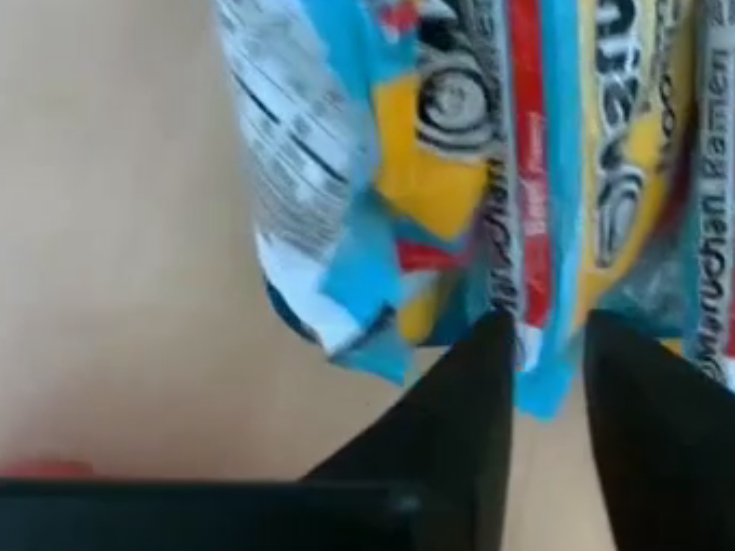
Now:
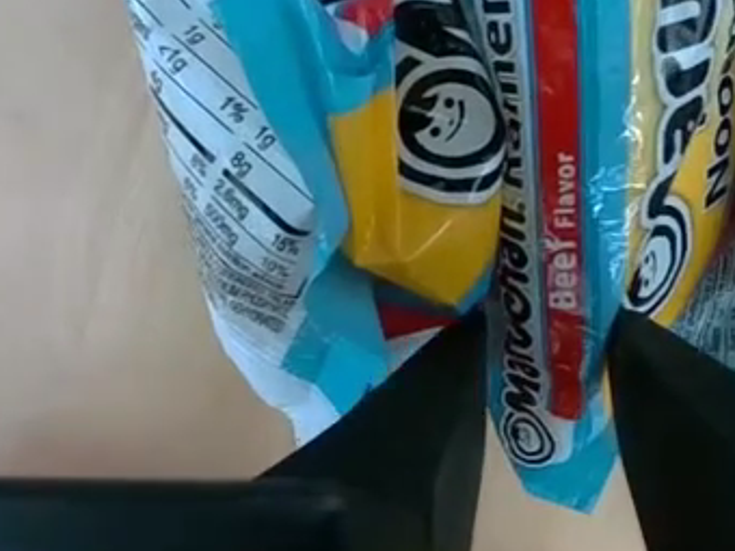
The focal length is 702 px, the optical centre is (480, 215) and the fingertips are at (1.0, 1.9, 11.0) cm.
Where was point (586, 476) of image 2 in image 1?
[553, 385]
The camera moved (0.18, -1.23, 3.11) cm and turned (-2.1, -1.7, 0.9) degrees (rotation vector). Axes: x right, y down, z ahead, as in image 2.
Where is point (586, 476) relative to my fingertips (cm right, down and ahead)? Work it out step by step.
Match in image 1: (553, 385)
Lens distortion: small
Corrected for the turn = (553, 385) rotated by (2.1, 1.7, -0.9) degrees = (576, 357)
Shift in y = 357 - 476 = -119 px
Pixels from centre = 357 - 215 = 142 px
Depth = (focal length * move down - pixels from centre * move ahead) / shift = (702 * (-1.23) - 142 * 3.11) / (-119) = (-863.46 - 441.62) / (-119) = -1305.08 / (-119) = 11.0 cm
Right of the camera = (x - centre x) * depth / focal length = (586 - 480) * 11.0 / 702 = 1.7 cm
Down from the camera = (y - centre y) * depth / focal length = (476 - 215) * 11.0 / 702 = 4.1 cm
Offset = (right, down, depth) - fingertips = (1.7, 4.1, 11.0) - (1.0, 1.9, 11.0) = (0.7, 2.2, 0.0) cm
Would closing now pinch that exact spot? no
